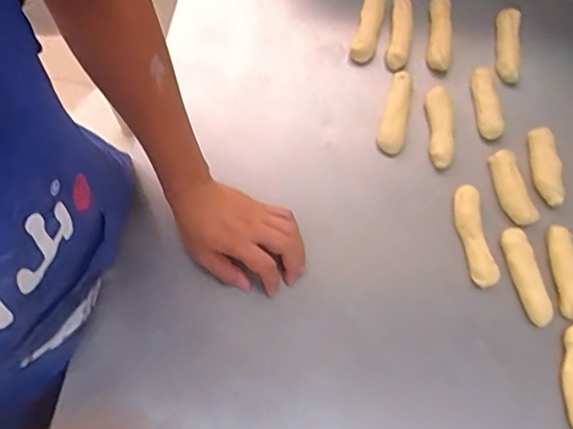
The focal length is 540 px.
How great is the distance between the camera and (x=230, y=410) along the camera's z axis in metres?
0.578

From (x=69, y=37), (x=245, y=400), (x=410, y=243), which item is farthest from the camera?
(x=410, y=243)

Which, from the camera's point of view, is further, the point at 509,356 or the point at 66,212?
the point at 509,356

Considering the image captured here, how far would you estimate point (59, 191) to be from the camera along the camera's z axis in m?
0.417

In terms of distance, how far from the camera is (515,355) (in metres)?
0.600

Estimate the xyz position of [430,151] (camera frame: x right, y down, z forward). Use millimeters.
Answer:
(182, -80, 689)

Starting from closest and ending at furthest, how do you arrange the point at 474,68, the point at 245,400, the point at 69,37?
the point at 69,37
the point at 245,400
the point at 474,68

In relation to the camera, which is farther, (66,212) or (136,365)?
(136,365)

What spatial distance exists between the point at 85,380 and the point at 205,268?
6.83 inches

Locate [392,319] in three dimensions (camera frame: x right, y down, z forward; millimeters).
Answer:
(122, 122, 626)

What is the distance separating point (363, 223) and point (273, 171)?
135 mm

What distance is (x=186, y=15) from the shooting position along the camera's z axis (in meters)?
0.752

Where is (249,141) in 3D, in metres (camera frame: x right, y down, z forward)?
(-0.049, -0.096, 0.716)

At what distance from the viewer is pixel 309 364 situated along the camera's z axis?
60.0cm

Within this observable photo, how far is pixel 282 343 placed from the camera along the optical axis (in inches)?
23.91

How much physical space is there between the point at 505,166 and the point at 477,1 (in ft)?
0.883

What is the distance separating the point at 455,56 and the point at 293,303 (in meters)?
0.409

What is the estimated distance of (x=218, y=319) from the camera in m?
0.617

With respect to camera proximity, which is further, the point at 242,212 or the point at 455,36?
the point at 455,36

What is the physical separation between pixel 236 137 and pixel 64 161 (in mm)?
326

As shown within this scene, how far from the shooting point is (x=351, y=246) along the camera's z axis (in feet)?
2.153

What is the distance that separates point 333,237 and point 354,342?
0.418 feet

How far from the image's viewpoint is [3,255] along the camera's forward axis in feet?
1.229
